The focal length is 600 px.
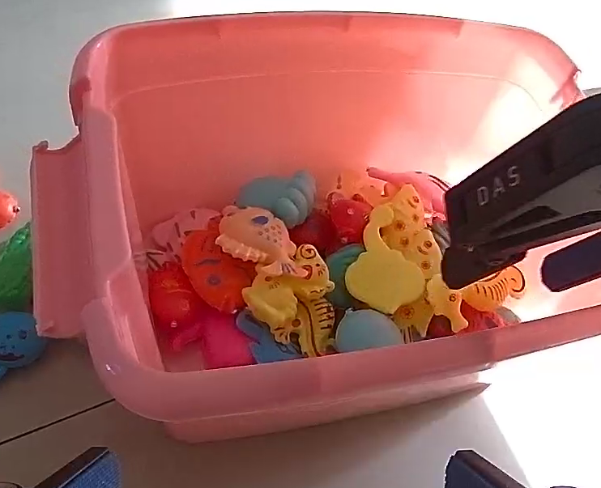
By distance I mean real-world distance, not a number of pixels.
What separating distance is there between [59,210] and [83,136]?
3.4cm

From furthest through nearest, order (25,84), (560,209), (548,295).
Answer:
(25,84), (548,295), (560,209)

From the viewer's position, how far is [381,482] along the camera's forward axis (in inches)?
13.46

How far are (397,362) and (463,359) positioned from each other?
1.06 inches

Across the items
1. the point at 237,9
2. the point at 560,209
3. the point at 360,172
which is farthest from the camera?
the point at 237,9

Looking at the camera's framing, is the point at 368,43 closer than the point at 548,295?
Yes

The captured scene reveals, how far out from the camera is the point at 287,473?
0.334 metres

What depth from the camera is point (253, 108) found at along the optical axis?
0.335 meters

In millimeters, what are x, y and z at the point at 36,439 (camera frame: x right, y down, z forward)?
(-155, 111, 316)

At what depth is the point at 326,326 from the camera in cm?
33.9

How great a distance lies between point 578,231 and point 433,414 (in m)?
0.219

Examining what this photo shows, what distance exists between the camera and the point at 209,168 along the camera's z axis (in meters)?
0.358

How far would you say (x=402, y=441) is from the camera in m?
0.358

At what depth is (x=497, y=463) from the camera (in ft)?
1.185

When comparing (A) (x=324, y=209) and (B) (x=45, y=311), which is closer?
(B) (x=45, y=311)

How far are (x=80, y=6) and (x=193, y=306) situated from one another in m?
0.353

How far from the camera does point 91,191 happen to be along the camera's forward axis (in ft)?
0.749

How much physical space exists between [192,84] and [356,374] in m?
0.182

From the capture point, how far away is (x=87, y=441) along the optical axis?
32.1 cm

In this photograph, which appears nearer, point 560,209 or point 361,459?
point 560,209

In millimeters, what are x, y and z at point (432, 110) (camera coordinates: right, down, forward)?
(84, -87, 375)

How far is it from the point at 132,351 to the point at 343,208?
0.661 feet

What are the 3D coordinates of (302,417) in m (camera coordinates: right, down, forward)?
(0.001, 0.092, 0.313)
